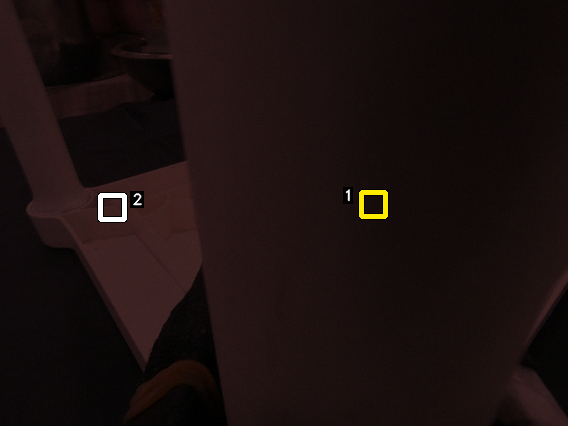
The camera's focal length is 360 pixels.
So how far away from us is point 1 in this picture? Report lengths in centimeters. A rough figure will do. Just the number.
5
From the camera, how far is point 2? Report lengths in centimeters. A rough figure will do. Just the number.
27
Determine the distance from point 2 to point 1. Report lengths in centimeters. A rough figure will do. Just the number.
27
